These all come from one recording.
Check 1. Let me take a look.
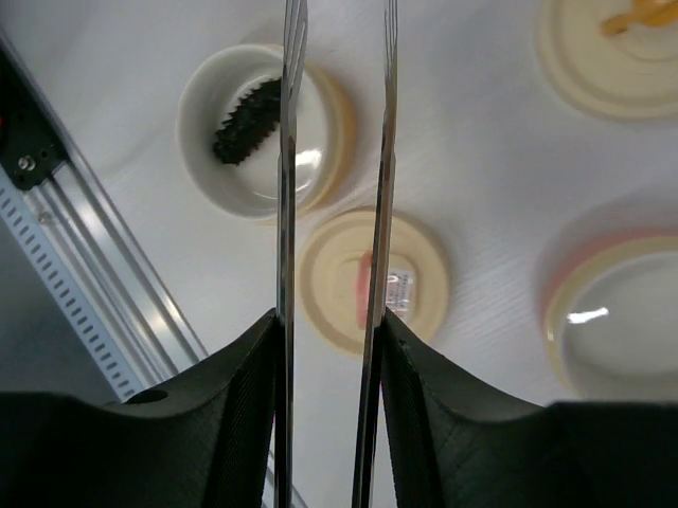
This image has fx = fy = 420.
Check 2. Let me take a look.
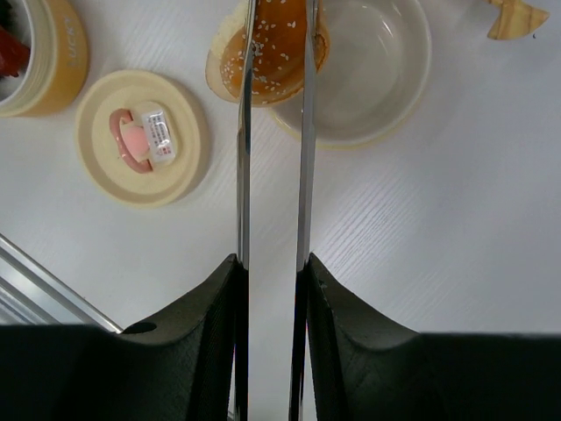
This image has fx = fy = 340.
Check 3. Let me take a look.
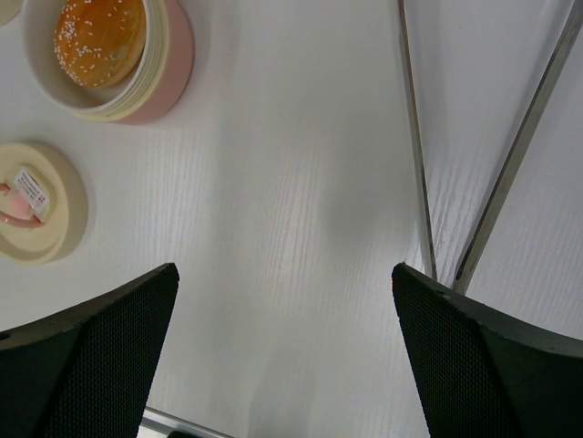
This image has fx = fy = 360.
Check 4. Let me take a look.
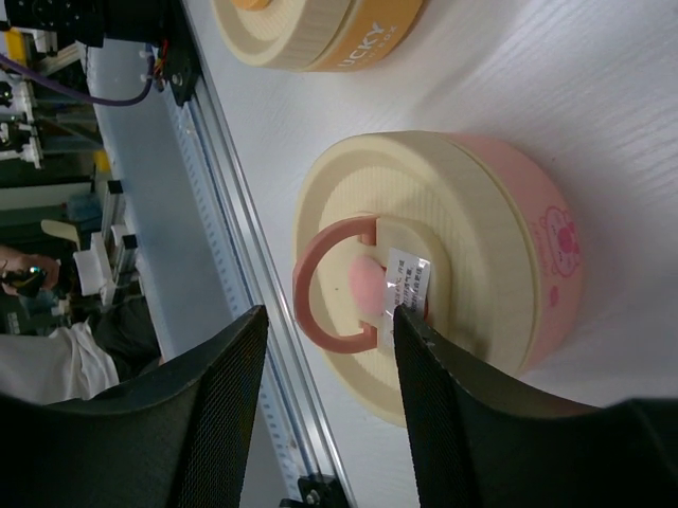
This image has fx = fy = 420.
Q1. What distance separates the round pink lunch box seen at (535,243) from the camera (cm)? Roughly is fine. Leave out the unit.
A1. 13

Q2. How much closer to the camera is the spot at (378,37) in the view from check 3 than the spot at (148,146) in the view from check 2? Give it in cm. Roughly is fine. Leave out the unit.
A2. 4

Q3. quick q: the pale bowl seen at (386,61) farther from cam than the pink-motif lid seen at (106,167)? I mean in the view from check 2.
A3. no

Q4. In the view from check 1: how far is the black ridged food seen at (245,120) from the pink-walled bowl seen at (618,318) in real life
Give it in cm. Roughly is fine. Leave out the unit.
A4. 28

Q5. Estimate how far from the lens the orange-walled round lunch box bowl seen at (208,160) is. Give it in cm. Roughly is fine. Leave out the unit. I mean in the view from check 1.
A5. 30

